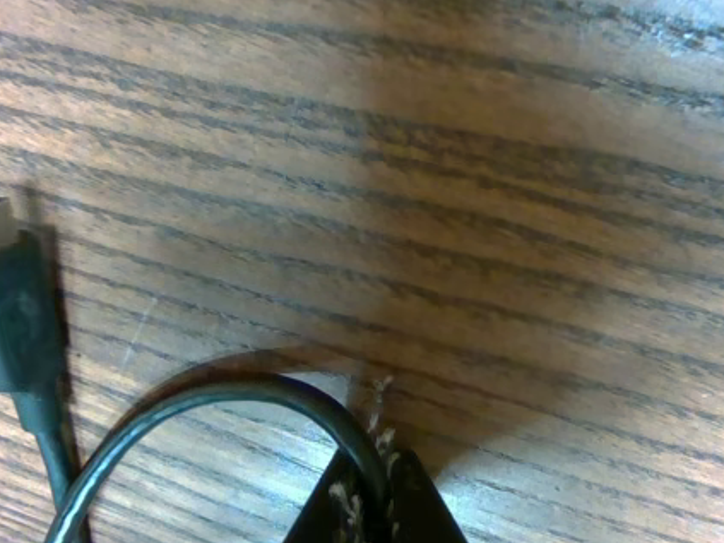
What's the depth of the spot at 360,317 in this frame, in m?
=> 0.086m.
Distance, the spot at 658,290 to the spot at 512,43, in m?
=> 0.040m.
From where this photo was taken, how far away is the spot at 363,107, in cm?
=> 7.4cm.
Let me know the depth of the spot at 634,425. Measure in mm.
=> 85mm.
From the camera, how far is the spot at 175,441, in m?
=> 0.101m.
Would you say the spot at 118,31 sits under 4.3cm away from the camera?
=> No.
